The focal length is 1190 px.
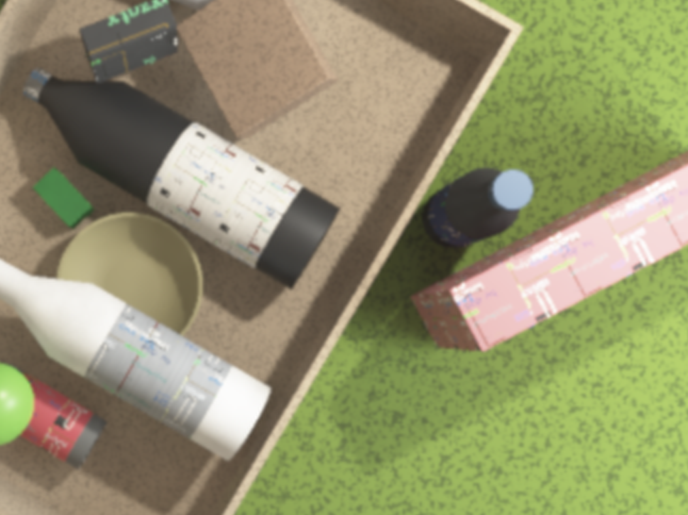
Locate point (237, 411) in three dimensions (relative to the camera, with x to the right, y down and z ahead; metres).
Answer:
(-0.093, 0.135, 1.029)

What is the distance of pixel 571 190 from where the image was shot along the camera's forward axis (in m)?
1.192

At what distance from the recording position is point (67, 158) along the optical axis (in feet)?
3.733

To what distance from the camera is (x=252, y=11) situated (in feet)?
3.469

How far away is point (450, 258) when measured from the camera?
1176 mm

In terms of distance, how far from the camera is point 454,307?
99.4 cm

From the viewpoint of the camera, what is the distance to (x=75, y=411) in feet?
3.551

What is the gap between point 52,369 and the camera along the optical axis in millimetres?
1124

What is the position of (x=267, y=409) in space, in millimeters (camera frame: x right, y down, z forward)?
(-74, 147, 1144)

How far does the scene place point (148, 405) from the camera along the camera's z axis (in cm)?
103.1

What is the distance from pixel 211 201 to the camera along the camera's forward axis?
105.7 cm

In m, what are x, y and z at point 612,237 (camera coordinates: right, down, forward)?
(0.213, -0.015, 0.996)
